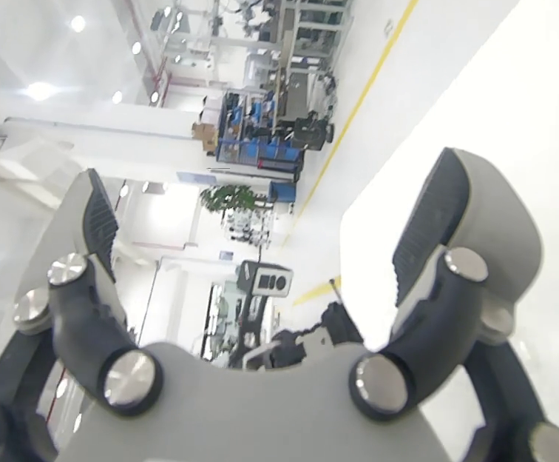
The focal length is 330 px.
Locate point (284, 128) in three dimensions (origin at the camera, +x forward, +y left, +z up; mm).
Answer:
(4357, -62, 1434)

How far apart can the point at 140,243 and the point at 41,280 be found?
8.067 metres

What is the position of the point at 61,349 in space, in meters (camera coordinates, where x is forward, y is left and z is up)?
(0.073, 0.045, -0.023)

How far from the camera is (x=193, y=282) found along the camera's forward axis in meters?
7.495

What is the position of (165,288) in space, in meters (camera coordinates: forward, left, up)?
(7.502, 2.501, -1.130)

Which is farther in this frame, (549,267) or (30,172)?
(30,172)

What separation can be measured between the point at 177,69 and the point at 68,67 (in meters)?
2.113

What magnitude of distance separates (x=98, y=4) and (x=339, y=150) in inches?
216.28

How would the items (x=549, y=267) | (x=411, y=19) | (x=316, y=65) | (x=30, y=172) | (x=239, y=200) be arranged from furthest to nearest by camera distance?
1. (x=239, y=200)
2. (x=30, y=172)
3. (x=316, y=65)
4. (x=411, y=19)
5. (x=549, y=267)

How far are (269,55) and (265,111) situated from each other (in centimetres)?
85.0

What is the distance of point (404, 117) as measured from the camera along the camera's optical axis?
6.857ft

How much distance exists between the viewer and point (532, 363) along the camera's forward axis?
0.326m

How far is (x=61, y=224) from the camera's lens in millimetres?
94

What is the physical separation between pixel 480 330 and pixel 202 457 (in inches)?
2.36

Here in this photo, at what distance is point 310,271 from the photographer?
4.425 metres

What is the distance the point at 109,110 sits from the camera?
5127 mm

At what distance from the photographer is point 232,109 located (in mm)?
4951

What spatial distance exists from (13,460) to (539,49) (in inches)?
16.93

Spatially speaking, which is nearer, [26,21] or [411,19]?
[411,19]

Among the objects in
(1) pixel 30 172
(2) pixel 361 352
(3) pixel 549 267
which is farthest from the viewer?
(1) pixel 30 172

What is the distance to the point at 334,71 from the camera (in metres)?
4.035

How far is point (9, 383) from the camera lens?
0.237 ft

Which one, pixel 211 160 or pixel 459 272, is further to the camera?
pixel 211 160
